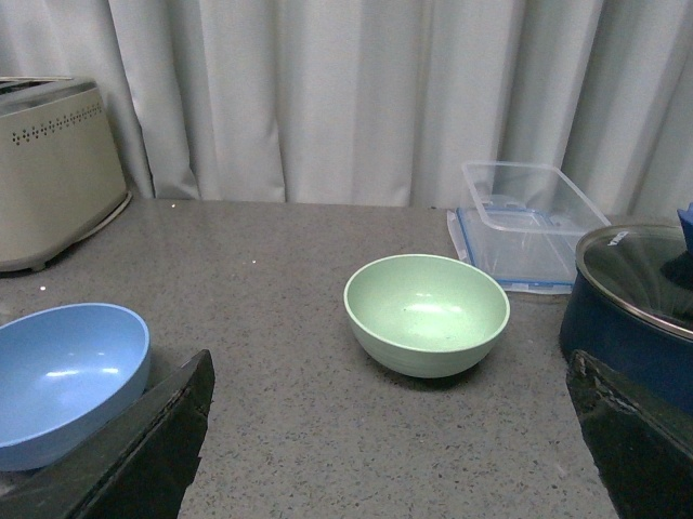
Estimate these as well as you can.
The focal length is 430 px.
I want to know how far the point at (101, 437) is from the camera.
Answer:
7.3 cm
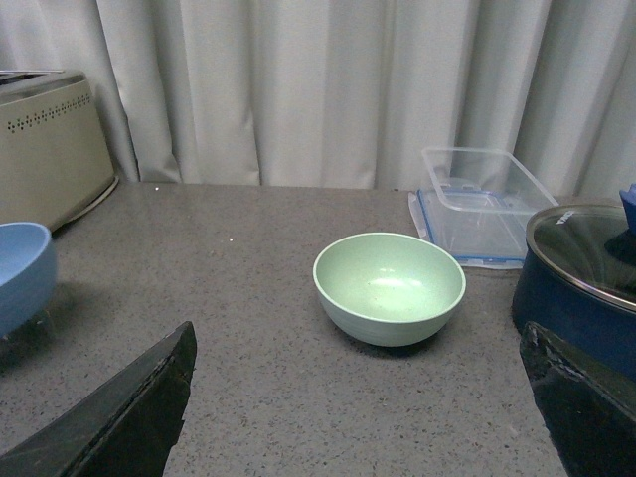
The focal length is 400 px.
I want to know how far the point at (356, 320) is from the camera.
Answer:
31.3 cm
